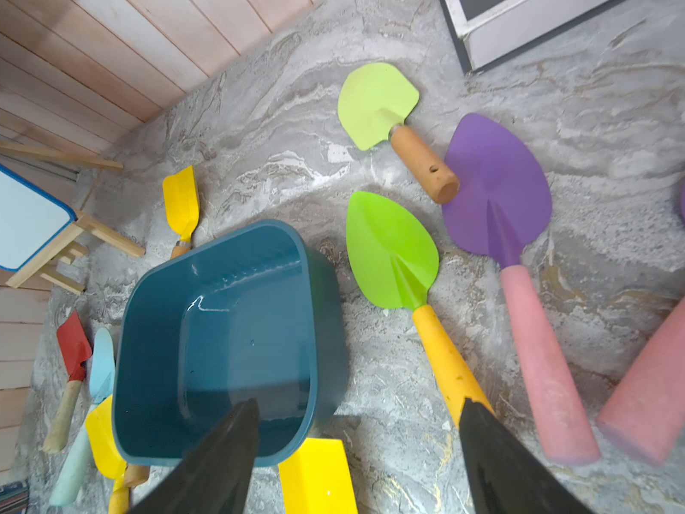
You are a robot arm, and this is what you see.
Is the yellow shovel at (179, 184)'s pixel x-coordinate less than half the image width? Answer: yes
A caption banner slides in from one edge of the photo. From which edge, top or bottom, must it come to cover the yellow handle at (459, 386) before the purple pointed shovel at (498, 213)? Answer: bottom
If a point cloud filter discards everything nearer than a cutoff distance, which of the yellow handle at (459, 386) or the yellow shovel at (179, 184) could survive while the other is cut? Answer: the yellow shovel
If a depth image from this camera shows near things brighter, would the green shovel at (390, 245) appear brighter than the yellow shovel at (179, 184)? Answer: yes
If you rotated the image a half turn, which side of the yellow shovel at (179, 184) would the purple pointed shovel at (498, 213) be on, left or right? Answer: left
Going by the picture, should the purple pointed shovel at (498, 213) be shifted right or left to make it more off-centre? Answer: right
